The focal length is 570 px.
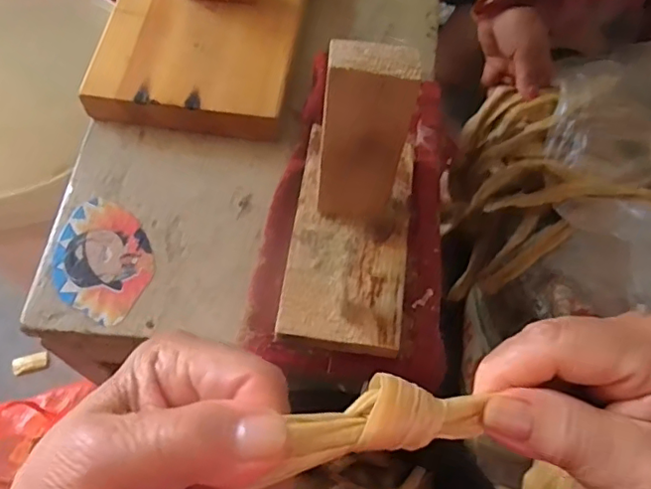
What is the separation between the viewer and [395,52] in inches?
10.22

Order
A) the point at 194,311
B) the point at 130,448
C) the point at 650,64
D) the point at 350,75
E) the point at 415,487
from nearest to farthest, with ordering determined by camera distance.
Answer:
the point at 130,448 < the point at 350,75 < the point at 194,311 < the point at 415,487 < the point at 650,64

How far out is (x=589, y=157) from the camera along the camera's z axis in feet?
1.861

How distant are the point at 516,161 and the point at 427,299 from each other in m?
0.307

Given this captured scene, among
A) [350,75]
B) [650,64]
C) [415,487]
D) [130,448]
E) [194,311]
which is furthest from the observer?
[650,64]

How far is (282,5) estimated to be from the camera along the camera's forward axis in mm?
419

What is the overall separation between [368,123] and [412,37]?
197 millimetres

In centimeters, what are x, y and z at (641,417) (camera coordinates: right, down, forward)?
(9.9, 5.4, 17.8)

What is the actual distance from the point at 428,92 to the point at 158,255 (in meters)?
0.220

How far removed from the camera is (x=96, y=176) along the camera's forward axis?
0.378 m

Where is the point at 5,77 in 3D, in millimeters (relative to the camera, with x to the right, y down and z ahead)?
(-358, -187, 646)

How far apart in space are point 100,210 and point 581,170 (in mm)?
442

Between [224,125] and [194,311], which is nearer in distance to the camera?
[194,311]

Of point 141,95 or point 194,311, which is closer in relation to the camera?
point 194,311

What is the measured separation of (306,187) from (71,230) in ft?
0.490

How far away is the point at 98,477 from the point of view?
0.150 meters

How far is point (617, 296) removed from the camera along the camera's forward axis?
477 mm

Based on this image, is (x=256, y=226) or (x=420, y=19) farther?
(x=420, y=19)

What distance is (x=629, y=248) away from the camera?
477 mm

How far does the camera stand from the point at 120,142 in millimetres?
388

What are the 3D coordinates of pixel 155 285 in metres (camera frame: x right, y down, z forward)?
(-0.103, 0.025, 0.348)

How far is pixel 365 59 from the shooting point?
0.255 meters

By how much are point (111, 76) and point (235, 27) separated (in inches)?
3.67
